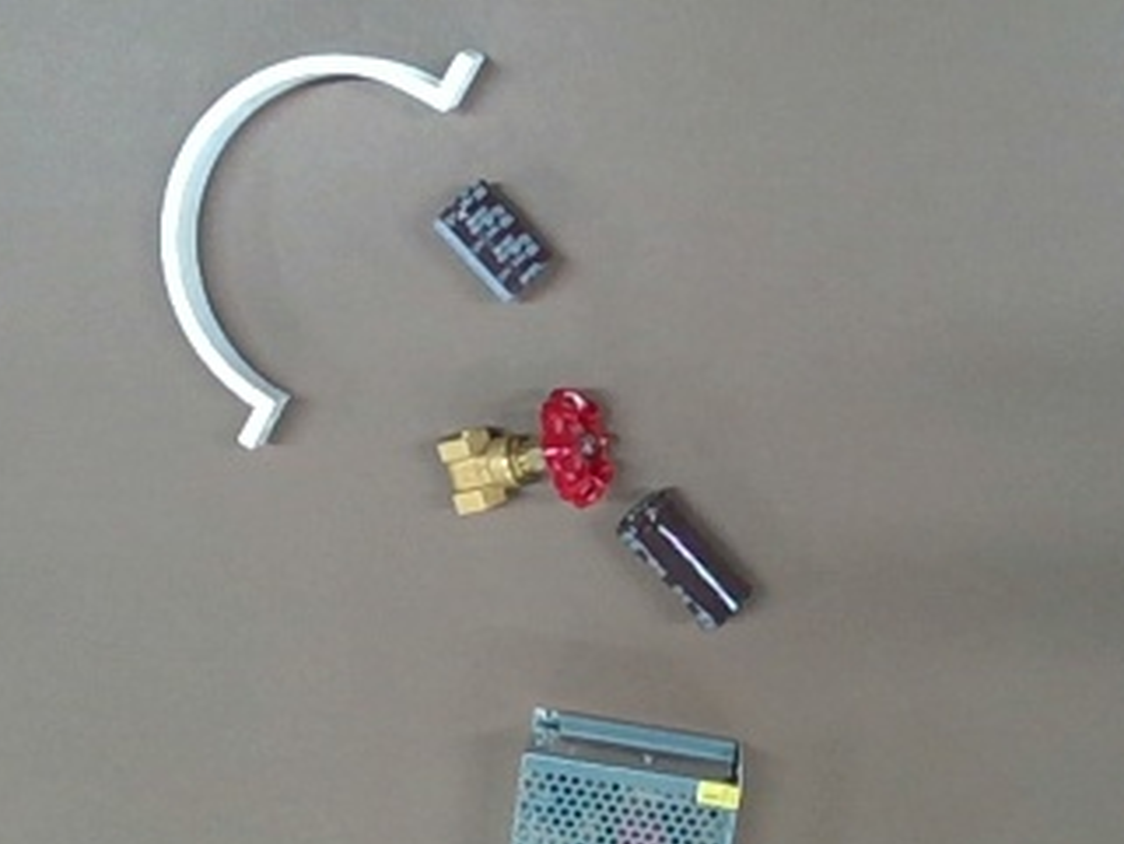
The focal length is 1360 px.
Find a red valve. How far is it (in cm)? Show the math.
Location: (579, 453)
Edge pixels: (570, 392), (585, 506)
Size in pixels = sqrt((585 - 570)^2 + (506 - 392)^2) = 115 px
Real size: about 5.0 cm
Depth = focal length * real size / size in pixels = 1360 * 5.0 / 115 = 59.1 cm
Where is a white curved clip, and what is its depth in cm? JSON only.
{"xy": [183, 197], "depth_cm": 59.3}
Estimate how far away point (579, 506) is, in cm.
58.6
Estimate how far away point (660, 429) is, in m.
0.612
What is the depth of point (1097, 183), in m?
0.572
